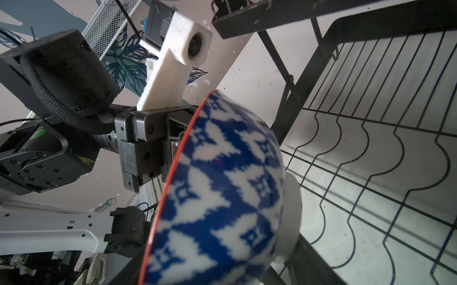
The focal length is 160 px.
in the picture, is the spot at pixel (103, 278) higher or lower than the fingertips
lower
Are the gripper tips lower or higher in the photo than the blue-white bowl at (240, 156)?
lower
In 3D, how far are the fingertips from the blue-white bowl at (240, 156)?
about 57 millimetres
